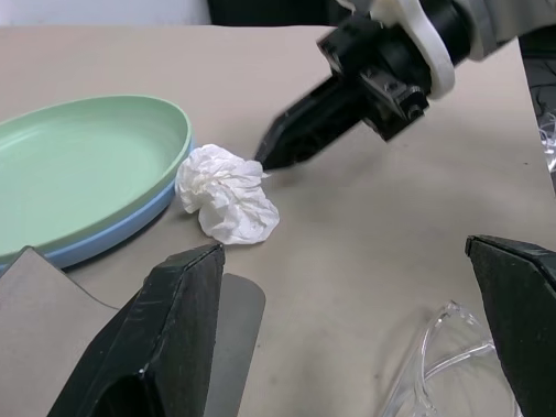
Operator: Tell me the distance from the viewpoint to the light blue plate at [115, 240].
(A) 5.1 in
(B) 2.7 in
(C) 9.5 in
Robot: (C)
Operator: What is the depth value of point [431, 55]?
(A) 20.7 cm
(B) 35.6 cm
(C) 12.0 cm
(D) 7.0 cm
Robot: (A)
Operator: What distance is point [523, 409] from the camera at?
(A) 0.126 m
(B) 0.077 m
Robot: (B)
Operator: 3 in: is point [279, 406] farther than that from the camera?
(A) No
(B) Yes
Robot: (B)
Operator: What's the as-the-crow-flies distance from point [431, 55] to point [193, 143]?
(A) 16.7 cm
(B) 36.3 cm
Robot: (A)
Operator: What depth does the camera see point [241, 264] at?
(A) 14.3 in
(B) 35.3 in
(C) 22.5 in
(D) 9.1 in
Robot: (D)
